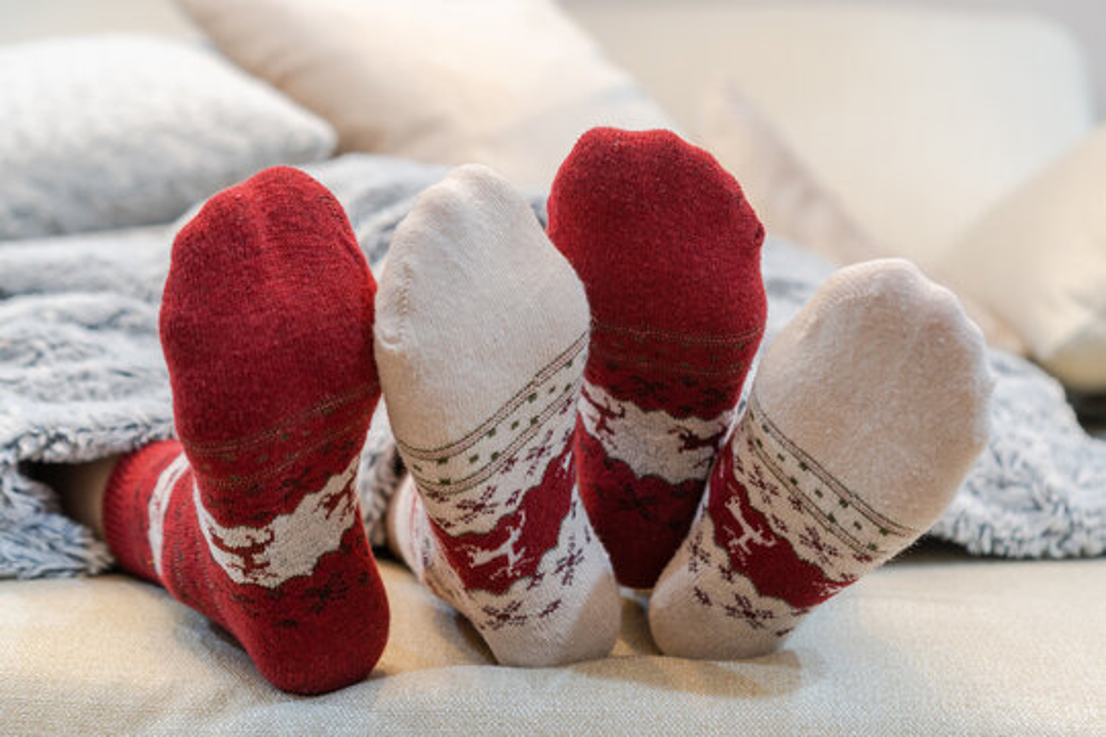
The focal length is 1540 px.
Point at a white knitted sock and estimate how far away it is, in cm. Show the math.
Pixel: (494, 420)
Opposite edges: (453, 175), (535, 662)
Span in the image = √((535 - 453)² + (662 - 175)²) = 494 px
True span ≈ 22.7 cm
Distance = focal length · true span / span in the image = 1540 · 22.7 / 494 = 70.8 cm
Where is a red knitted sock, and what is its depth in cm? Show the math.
Pixel: (265, 435)
Opposite edges: (261, 177), (281, 688)
Span in the image = √((281 - 261)² + (688 - 177)²) = 511 px
True span ≈ 22.8 cm
Distance = focal length · true span / span in the image = 1540 · 22.8 / 511 = 68.7 cm
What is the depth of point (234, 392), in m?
0.652
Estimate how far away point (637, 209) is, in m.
0.741
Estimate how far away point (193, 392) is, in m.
0.654
